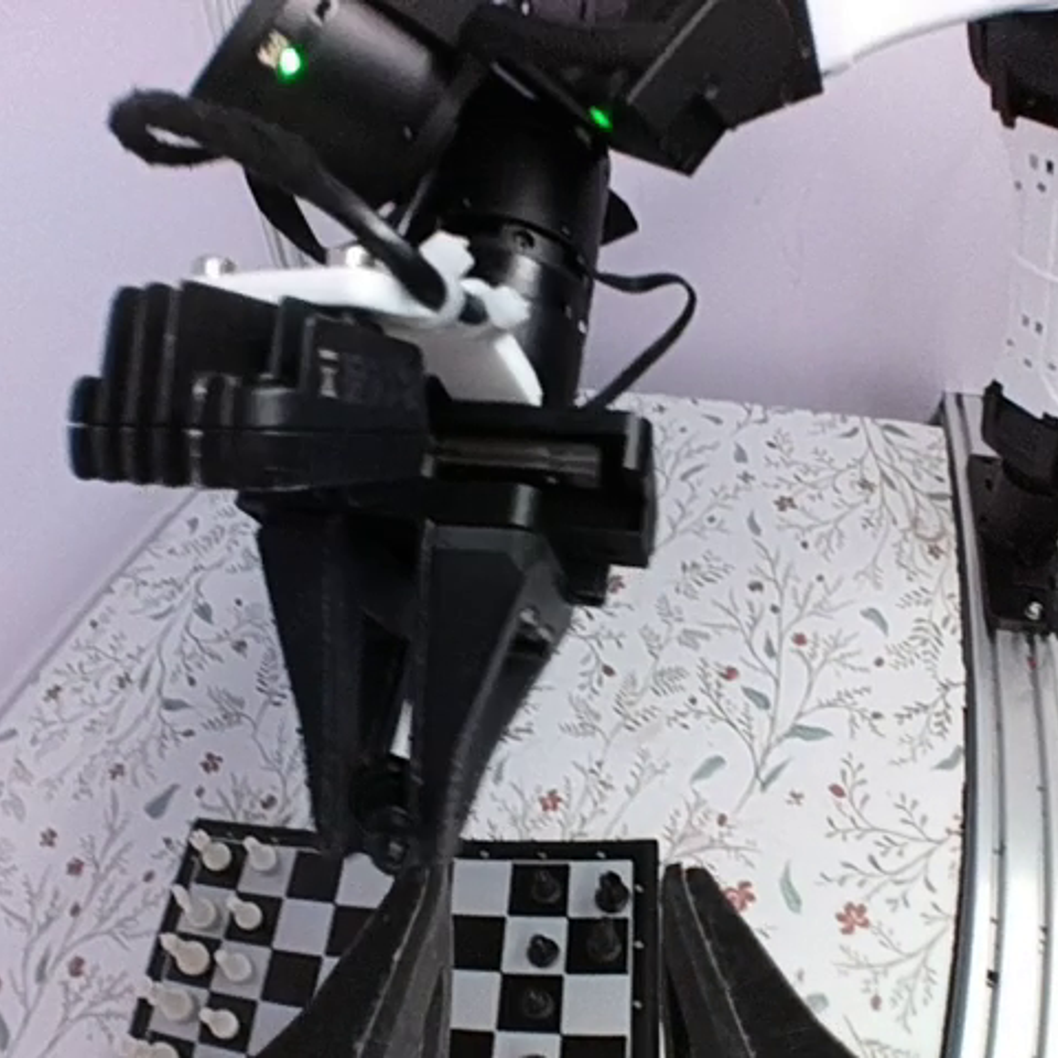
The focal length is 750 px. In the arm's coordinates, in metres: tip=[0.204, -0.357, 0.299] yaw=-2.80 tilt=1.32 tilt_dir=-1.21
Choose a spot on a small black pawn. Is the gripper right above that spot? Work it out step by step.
Small black pawn: at (607, 948)
Going straight down, the gripper lands: below the image
Gap right in the image ~ -0.004 m
Gap up in the image ~ 0.079 m
Image right, in the arm's axes = (cos(yaw), sin(yaw)) = (cos(-2.80), sin(-2.80)) = (-0.942, -0.335)
Image up, in the arm's axes = (-sin(yaw), cos(yaw)) = (0.335, -0.942)
Move = gap right * image right + gap up * image up = -0.004 * (-0.942, -0.335) + 0.079 * (0.335, -0.942) = (0.030, -0.073) m
Goal = tip + move = (0.204, -0.357) + (0.030, -0.073) = (0.234, -0.430) m
Length of the move = sqrt(0.030**2 + (-0.073)**2) = 0.079 m
Lined up (within 0.02 m)? 0.079 >= 0.02, so no
